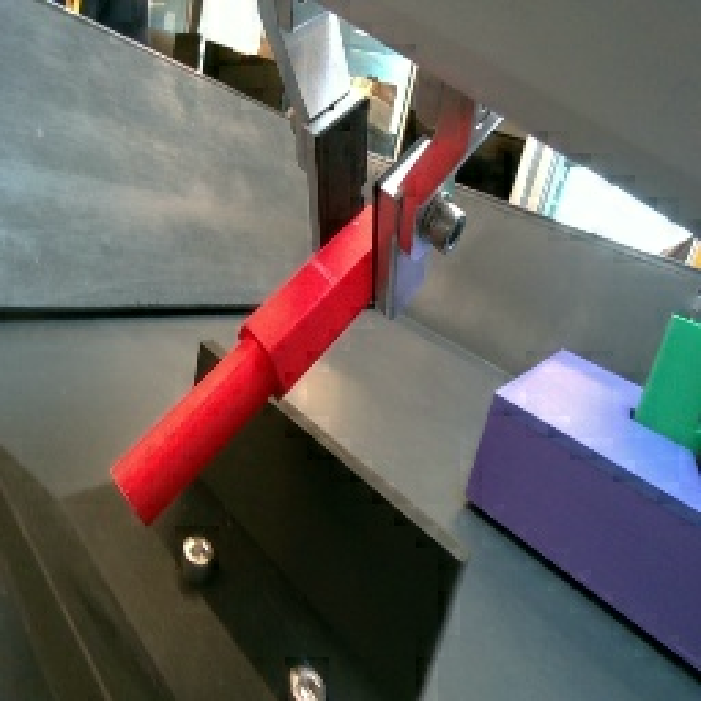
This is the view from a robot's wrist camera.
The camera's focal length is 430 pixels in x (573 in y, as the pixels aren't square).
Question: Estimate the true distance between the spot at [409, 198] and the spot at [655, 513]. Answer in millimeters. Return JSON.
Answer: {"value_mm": 168}

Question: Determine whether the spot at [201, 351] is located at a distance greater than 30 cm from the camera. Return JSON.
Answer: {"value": false}

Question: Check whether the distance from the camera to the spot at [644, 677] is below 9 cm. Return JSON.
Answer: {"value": false}

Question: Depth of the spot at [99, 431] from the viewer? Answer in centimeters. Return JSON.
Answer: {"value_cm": 19.6}

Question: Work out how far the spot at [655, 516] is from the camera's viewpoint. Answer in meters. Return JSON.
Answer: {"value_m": 0.189}

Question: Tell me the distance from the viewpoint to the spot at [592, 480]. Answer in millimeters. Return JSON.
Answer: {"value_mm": 203}

